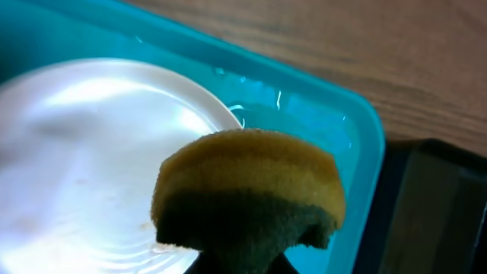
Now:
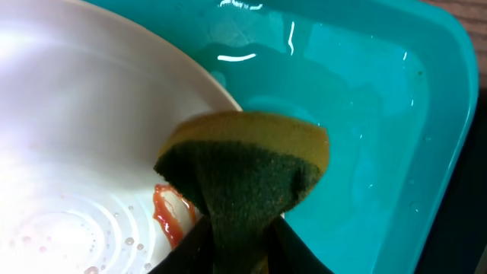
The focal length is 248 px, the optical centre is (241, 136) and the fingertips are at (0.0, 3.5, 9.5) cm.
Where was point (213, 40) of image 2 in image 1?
[236, 99]
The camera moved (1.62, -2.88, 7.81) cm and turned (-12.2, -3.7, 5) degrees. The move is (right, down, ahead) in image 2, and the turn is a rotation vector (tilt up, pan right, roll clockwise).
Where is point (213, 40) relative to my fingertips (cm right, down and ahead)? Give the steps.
Match in image 1: (236, 99)
Lens distortion: small
Corrected for the turn = (236, 99) rotated by (12.2, 3.7, -5) degrees = (246, 42)
Parallax in x = 246 - 213 = 33 px
Pixels from centre = 246 - 241 = 5 px
Depth = (focal length × move right - pixels from centre × move ahead) / parallax = (248 × 1.62 - 5 × 7.81) / 33 = (401.76 - 39.05) / 33 = 362.71 / 33 = 11.0 cm
Right of the camera = (x - centre x) × depth / focal length = (213 - 241) × 11.0 / 248 = -1.2 cm
Down from the camera = (y - centre y) × depth / focal length = (40 - 136) × 11.0 / 248 = -4.3 cm
Offset = (right, down, depth) - fingertips = (-1.2, -4.3, 11.0) - (0.0, 3.5, 9.5) = (-1.2, -7.8, 1.5) cm
Between the fingers? no
